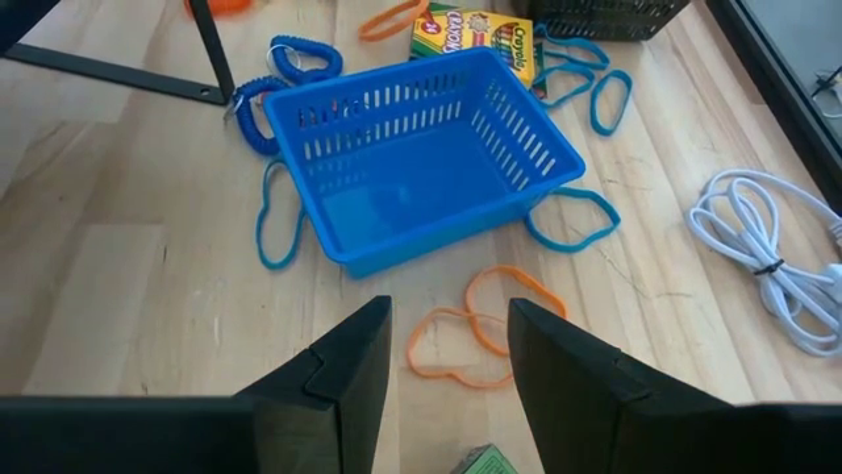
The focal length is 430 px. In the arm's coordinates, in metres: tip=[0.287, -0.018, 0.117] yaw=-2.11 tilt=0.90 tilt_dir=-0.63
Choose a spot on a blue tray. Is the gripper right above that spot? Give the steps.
Blue tray: pixel (415, 150)
Spot straight below the gripper: (409, 403)
Offset right in the image ≈ 0.003 m
Offset up in the image ≈ 0.167 m
Image right, in the arm's axes = (cos(yaw), sin(yaw)) = (cos(-2.11), sin(-2.11)) = (-0.513, -0.858)
Image up, in the arm's axes = (-sin(yaw), cos(yaw)) = (0.858, -0.513)
Move = offset right × image right + offset up × image up = 0.003 × (-0.513, -0.858) + 0.167 × (0.858, -0.513) = (0.142, -0.088) m
Target = tip + move = (0.287, -0.018) + (0.142, -0.088) = (0.429, -0.106) m
Length of the move = √(0.142² + (-0.088)²) = 0.167 m
Lined up (within 0.02 m)? 0.167 ≥ 0.02, so no
